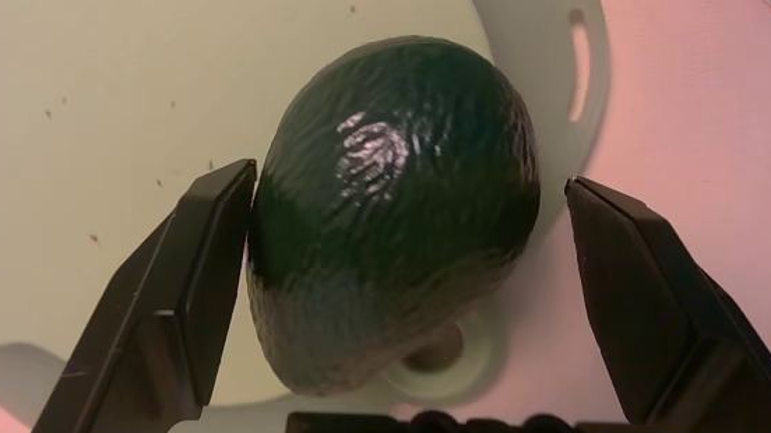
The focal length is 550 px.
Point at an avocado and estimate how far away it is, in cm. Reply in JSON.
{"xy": [395, 208], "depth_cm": 9.8}
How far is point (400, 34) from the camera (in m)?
0.15
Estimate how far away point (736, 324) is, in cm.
7.7
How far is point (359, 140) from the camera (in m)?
0.10
